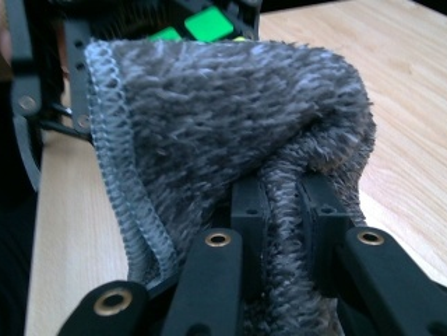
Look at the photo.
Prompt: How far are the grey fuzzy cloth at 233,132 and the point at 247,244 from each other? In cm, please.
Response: 3.0 centimeters

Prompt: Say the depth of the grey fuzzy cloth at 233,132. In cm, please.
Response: 8.4 centimeters

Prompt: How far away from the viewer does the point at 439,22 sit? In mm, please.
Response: 447 millimeters

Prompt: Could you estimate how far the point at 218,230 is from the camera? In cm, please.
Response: 7.2 centimeters

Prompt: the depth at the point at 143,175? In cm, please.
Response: 8.3 centimeters

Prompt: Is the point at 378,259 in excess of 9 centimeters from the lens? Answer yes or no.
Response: no

